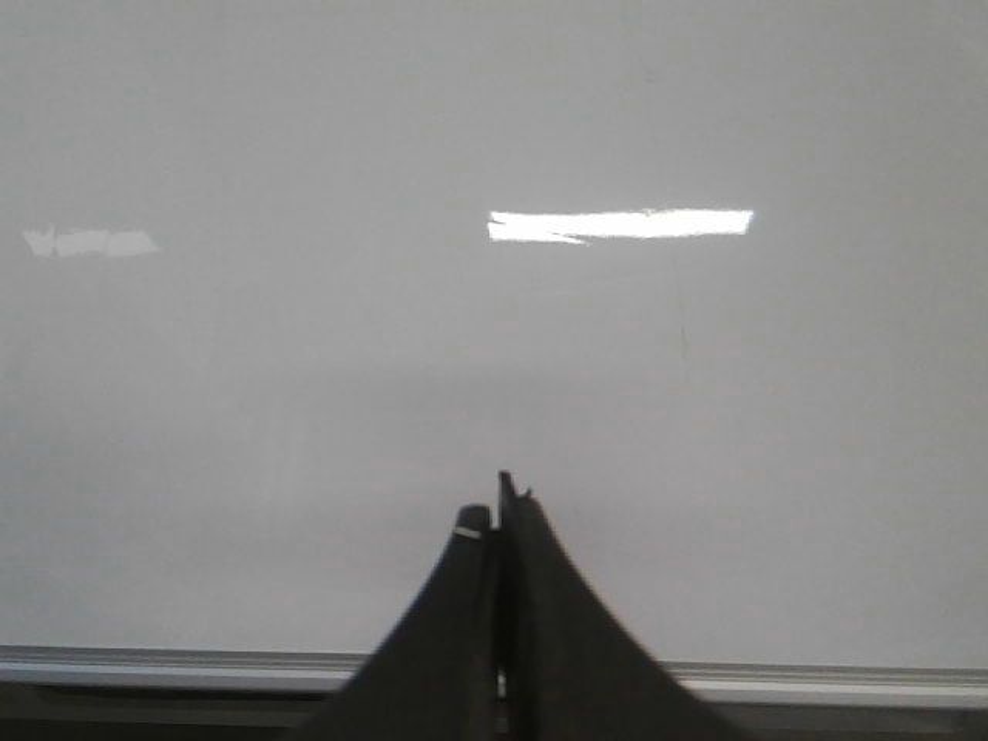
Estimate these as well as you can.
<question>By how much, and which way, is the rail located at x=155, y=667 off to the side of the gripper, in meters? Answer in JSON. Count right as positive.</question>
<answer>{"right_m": -0.169}</answer>
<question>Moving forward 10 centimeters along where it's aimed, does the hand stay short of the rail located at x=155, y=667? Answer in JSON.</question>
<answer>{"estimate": true}</answer>
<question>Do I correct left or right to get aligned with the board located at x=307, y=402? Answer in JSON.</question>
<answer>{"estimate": "left"}</answer>
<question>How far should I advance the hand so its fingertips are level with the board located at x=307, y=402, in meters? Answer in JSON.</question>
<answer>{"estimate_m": 0.234}</answer>
